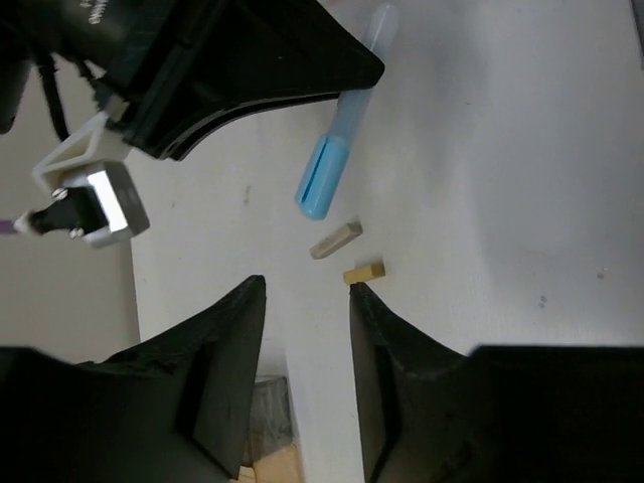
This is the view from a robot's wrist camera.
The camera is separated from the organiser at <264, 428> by 40.8 centimeters.
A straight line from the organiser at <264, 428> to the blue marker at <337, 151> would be 32.1 centimeters long.
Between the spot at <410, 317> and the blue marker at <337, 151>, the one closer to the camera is the blue marker at <337, 151>.
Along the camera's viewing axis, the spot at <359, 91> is 20.1 centimeters out.
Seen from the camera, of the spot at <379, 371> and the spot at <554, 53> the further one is the spot at <554, 53>.
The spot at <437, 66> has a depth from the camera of 33.4 centimeters.
